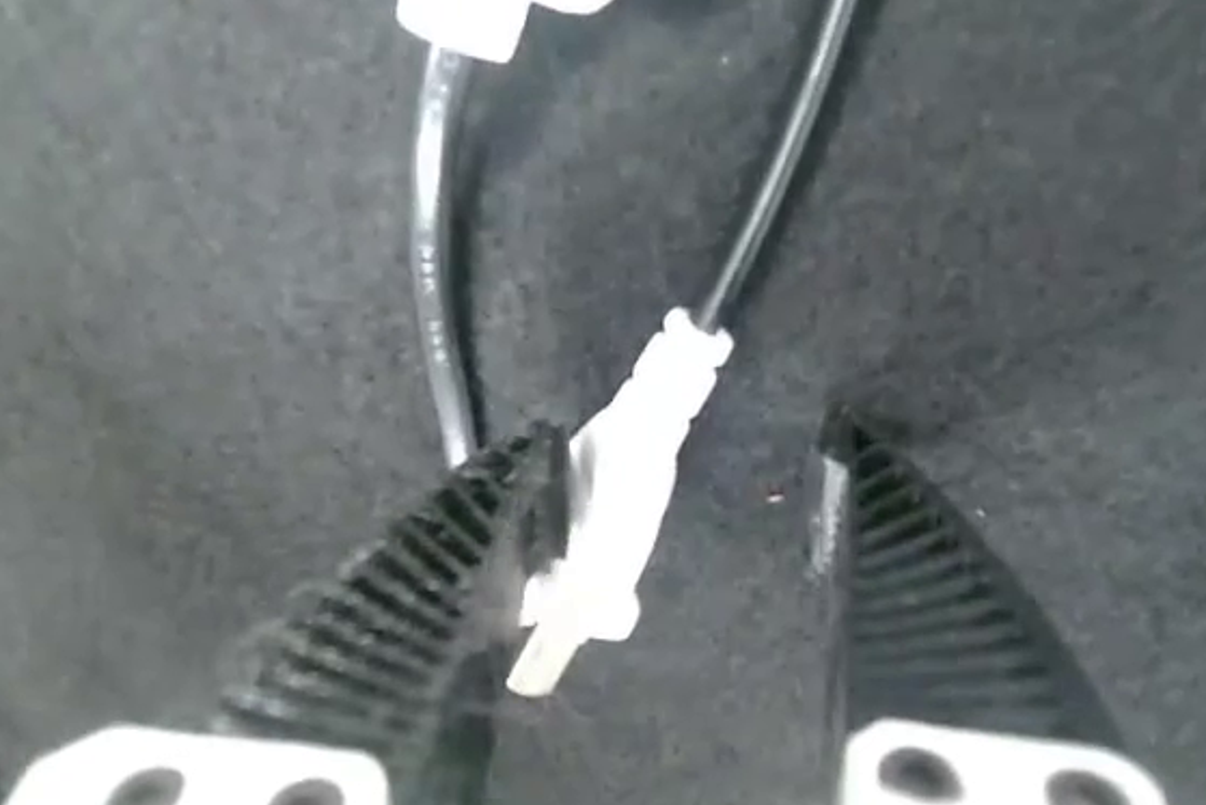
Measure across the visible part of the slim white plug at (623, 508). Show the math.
Actual size: about 1.3 cm
Opposite edges: (567, 489), (661, 522)
Apparent size = sqrt((661 - 567)^2 + (522 - 489)^2) = 100 px
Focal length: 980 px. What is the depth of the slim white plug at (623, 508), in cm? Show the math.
Depth = focal length * actual size / apparent size = 980 * 1.3 / 100 = 12.7 cm
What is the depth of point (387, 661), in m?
0.090
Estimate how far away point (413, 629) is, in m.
0.094
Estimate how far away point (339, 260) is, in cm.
12.5
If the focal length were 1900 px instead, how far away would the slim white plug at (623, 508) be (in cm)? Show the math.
Depth = focal length * actual size / apparent size = 1900 * 1.3 / 100 = 24.7 cm
